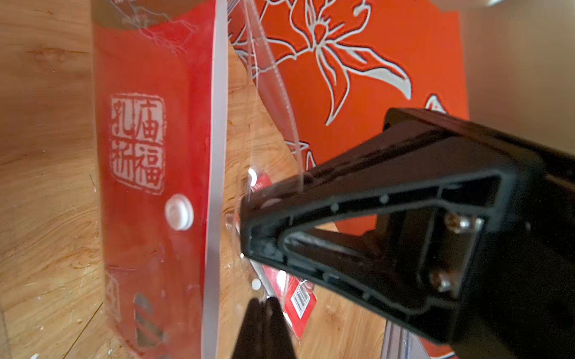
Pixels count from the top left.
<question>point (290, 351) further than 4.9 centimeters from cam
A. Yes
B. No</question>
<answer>A</answer>
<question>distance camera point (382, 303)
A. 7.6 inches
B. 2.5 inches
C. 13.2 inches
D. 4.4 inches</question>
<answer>D</answer>
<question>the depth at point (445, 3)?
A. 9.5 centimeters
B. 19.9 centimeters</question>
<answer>A</answer>
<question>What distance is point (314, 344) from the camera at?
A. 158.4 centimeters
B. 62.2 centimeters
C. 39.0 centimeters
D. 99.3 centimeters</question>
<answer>C</answer>
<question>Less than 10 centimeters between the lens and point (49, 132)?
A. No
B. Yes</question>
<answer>A</answer>
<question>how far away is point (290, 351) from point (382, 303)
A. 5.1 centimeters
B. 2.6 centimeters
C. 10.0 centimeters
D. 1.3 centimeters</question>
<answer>A</answer>
